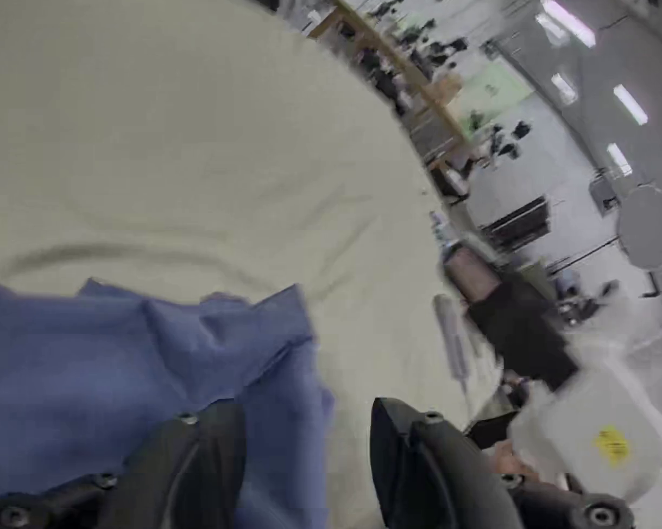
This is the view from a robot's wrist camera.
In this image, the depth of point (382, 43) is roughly 1.2 m.
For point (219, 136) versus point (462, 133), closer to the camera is point (219, 136).
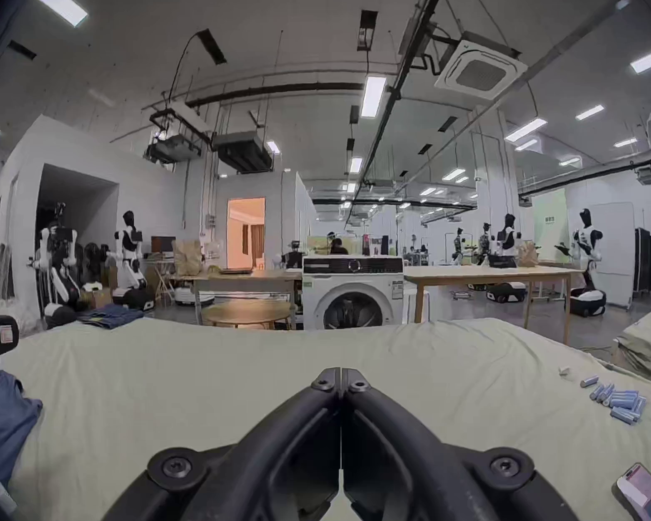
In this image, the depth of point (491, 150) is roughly 5.2 m.
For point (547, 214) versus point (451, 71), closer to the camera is point (451, 71).
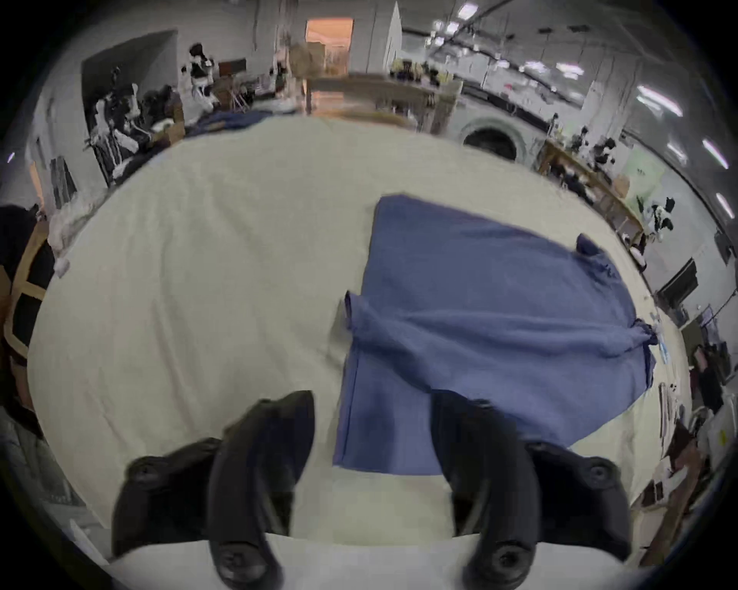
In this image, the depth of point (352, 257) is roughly 0.2 m.
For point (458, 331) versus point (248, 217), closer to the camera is point (458, 331).
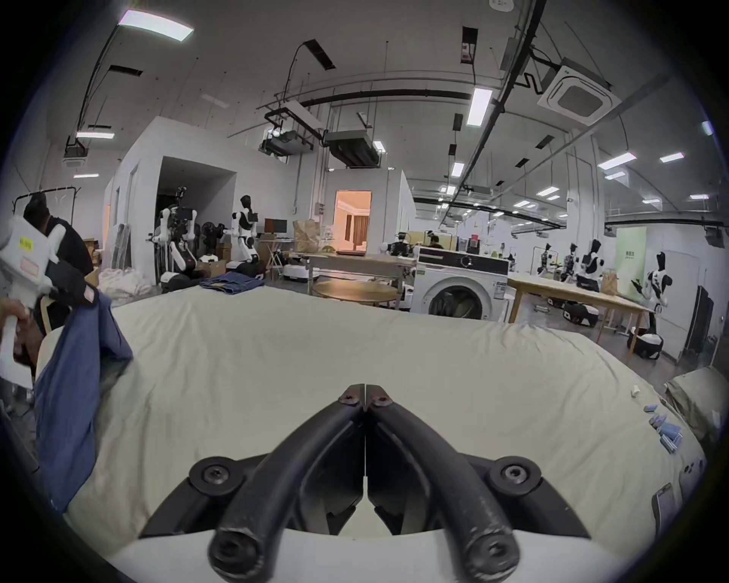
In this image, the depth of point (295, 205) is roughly 5.9 m.
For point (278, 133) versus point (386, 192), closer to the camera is point (278, 133).
